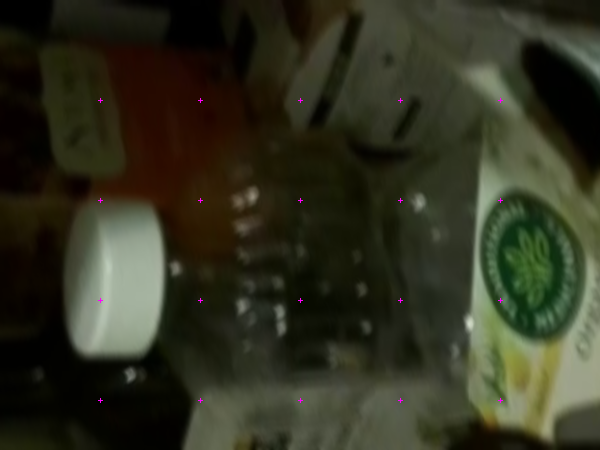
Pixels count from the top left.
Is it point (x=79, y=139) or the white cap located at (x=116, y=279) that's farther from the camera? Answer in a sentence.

Of point (x=79, y=139) and the white cap located at (x=116, y=279), the one with the larger depth is point (x=79, y=139).

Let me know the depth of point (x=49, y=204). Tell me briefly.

The camera sees point (x=49, y=204) at a depth of 331 mm.

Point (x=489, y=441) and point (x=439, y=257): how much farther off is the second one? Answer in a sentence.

The camera's distance to point (x=439, y=257) is greater than its distance to point (x=489, y=441) by 178 mm.

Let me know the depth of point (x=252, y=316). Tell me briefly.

The camera sees point (x=252, y=316) at a depth of 294 mm.

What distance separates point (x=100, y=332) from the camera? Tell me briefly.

Point (x=100, y=332) sits 255 mm from the camera.

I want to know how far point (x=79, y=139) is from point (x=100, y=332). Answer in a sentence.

Taking depth into account, point (x=79, y=139) and point (x=100, y=332) are 111 mm apart.

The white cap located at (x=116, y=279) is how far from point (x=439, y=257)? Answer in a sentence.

The Euclidean distance from point (x=439, y=257) to the white cap located at (x=116, y=279) measures 96 mm.

